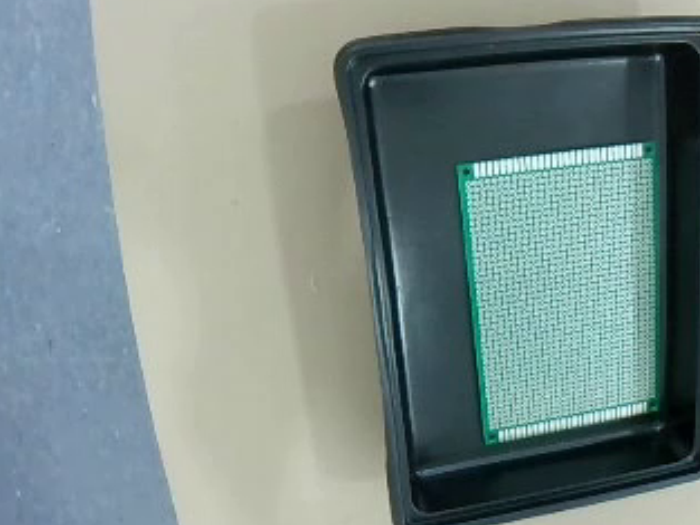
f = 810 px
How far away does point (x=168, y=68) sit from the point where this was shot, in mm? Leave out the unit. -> 280
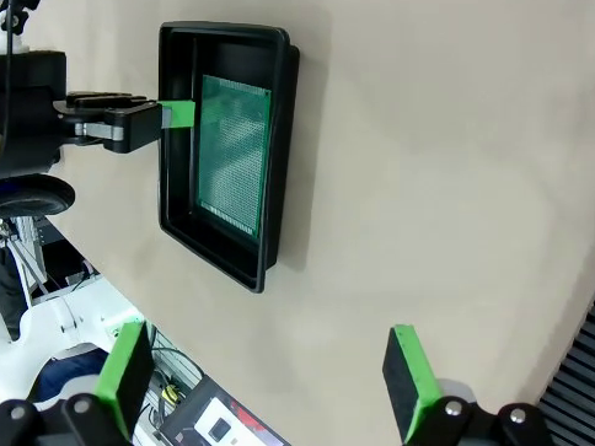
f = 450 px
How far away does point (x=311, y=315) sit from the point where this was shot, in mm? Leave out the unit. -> 339
